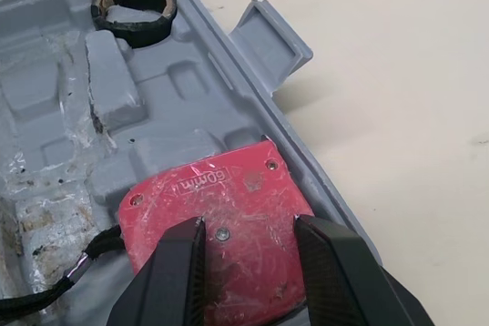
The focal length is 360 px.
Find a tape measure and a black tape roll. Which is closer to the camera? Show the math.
Tape measure: at (222, 239), depth ≈ 10.5 cm
Black tape roll: at (133, 6), depth ≈ 19.7 cm
Compare the depths: 10.5 < 19.7
Answer: tape measure
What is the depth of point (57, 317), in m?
0.11
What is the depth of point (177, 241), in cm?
8.1
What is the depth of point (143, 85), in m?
0.16
